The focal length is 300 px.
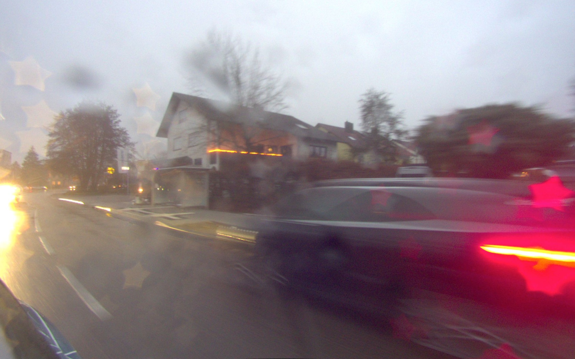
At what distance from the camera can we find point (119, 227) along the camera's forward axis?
1103 centimetres

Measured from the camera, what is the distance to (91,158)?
158 ft

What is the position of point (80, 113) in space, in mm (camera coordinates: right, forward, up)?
(-32427, 47913, 10164)

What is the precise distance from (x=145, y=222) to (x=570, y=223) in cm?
1399

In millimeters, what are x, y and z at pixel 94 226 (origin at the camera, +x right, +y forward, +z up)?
(-7077, 11188, -1768)

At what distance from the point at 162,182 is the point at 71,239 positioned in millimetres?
18739

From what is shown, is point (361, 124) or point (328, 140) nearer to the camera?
point (361, 124)

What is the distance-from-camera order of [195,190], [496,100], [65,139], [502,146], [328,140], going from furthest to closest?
[65,139], [328,140], [195,190], [496,100], [502,146]

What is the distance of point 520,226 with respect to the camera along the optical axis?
2.43 m

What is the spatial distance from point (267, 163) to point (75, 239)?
897 cm

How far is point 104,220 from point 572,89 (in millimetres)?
19055

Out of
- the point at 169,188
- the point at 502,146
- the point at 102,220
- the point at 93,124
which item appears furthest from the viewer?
the point at 93,124

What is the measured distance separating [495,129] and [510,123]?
16.9 inches

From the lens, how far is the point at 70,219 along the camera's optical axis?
1384 centimetres

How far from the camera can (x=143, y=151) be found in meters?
21.6

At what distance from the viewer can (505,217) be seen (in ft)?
8.50

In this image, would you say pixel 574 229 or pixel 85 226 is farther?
pixel 85 226

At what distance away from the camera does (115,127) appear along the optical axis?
53.4 meters

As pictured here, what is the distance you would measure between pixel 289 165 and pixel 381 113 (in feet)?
46.6

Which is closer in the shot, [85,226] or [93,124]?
[85,226]

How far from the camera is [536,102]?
32.0ft

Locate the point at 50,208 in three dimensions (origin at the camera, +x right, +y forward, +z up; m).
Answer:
(-15.61, 20.04, -1.99)

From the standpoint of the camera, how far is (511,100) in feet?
33.0
